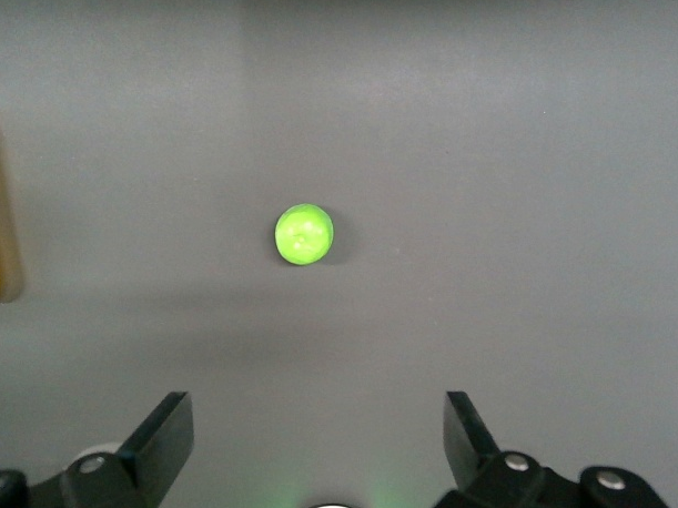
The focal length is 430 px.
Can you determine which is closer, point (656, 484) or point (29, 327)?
point (29, 327)

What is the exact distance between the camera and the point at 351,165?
574 mm

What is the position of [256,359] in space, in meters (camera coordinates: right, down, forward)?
(-0.122, 0.158, 0.638)

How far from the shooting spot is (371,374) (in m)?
0.64

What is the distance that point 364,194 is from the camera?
58.3 cm

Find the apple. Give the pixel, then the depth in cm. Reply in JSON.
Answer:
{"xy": [304, 235], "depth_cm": 52.7}

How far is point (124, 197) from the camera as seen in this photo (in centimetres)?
58.4

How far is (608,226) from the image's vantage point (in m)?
0.59

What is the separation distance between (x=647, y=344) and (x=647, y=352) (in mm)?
13

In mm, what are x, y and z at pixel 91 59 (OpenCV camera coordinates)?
(-316, -249, 544)

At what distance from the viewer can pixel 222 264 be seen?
1.984 feet

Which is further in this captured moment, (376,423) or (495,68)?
(376,423)

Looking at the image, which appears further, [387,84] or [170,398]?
[387,84]

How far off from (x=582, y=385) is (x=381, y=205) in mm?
414

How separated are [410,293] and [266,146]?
283 millimetres

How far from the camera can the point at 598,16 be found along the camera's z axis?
0.53 m

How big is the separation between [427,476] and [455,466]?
2.075 feet

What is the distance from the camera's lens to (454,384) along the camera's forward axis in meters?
0.65
